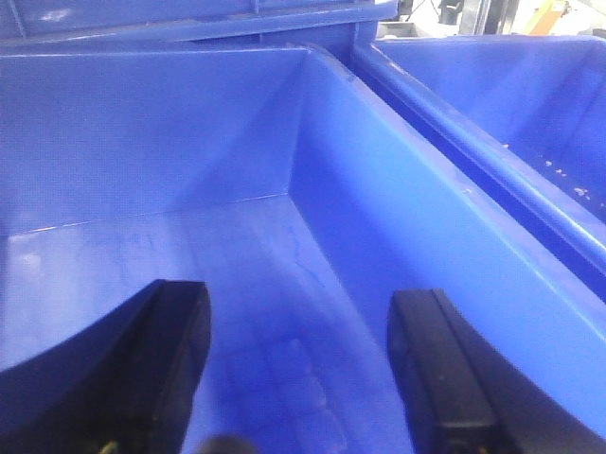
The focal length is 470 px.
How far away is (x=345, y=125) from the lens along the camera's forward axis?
1.255ft

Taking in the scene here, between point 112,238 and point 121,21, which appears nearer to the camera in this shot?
point 121,21

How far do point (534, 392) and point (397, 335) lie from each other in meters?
0.03

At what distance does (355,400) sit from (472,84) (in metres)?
0.39

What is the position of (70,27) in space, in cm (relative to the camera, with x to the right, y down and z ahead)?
(-18.1, -14.5, 38.5)

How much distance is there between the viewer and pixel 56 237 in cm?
43.2

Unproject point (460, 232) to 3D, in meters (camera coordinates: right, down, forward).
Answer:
(0.097, 0.016, 0.271)

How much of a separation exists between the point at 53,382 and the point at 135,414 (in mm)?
13

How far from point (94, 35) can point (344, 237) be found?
10.53 inches

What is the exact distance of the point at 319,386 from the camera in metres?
0.34

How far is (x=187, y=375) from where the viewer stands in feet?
0.30

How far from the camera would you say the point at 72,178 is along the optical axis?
420mm

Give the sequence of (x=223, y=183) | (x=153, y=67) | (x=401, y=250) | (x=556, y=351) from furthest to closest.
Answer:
(x=223, y=183), (x=153, y=67), (x=401, y=250), (x=556, y=351)

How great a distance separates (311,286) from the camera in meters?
0.42

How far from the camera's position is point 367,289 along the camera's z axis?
1.259 ft

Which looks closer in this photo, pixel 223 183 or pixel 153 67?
pixel 153 67

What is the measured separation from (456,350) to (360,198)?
11.36 inches

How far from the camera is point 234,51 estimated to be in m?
0.41

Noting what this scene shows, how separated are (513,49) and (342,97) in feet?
0.93

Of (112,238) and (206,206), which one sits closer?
(112,238)

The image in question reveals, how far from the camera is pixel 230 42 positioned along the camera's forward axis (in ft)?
1.41

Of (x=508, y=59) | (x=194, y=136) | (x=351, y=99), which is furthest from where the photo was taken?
(x=508, y=59)

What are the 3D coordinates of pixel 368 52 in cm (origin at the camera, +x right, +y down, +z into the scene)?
(7.4, -14.8, 45.4)
